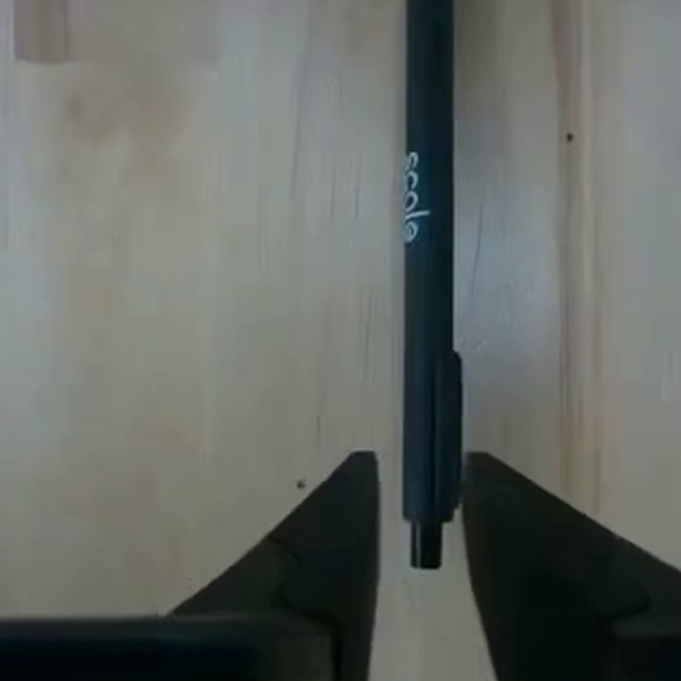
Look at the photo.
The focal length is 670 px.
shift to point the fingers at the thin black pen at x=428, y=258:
right 0.2 cm; up 3.1 cm
